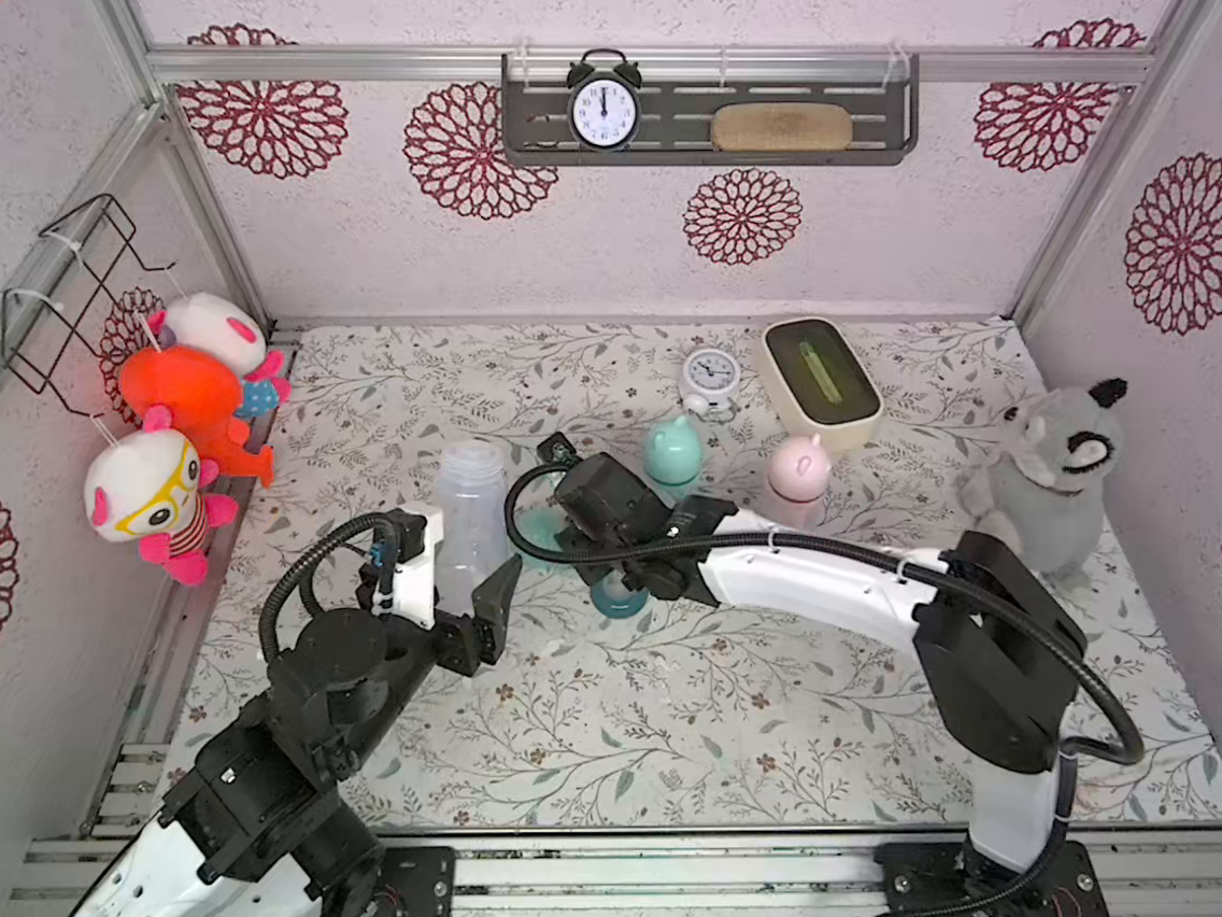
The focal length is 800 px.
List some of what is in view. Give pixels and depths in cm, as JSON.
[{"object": "white pink plush top", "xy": [205, 322], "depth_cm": 95.5}, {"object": "black alarm clock", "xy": [604, 103], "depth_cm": 91.3}, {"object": "cream box green lid", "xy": [816, 384], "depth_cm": 108.2}, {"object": "black wire basket", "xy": [33, 329], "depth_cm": 73.7}, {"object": "white plush yellow glasses", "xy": [145, 485], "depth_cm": 80.8}, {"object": "orange red plush", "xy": [189, 383], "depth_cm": 90.5}]
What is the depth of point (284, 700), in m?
0.500
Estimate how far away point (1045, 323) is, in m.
1.241
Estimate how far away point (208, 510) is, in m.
0.931
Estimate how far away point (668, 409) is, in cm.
113.7
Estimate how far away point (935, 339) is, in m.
1.226
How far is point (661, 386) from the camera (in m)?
1.160
